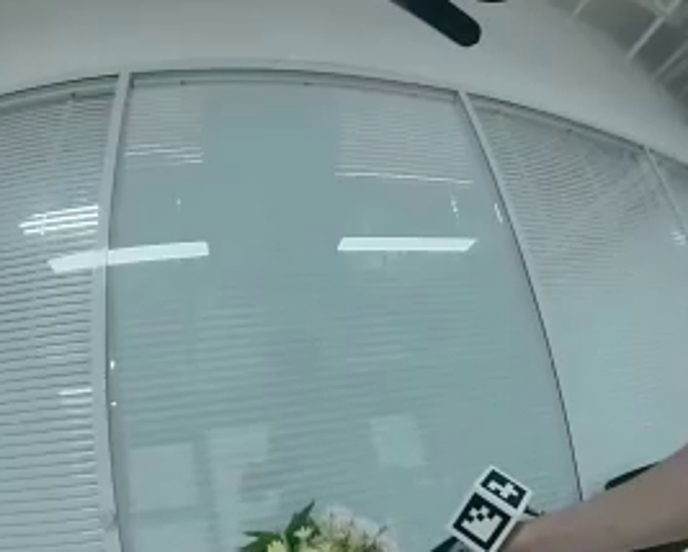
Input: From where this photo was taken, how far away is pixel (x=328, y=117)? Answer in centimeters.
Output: Approx. 113.7 centimeters.
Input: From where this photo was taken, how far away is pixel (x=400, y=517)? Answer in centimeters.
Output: Approx. 68.8 centimeters.
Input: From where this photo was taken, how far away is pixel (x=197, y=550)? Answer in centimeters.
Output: Approx. 57.4 centimeters.
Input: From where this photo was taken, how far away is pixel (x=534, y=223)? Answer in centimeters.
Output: Approx. 113.0 centimeters.
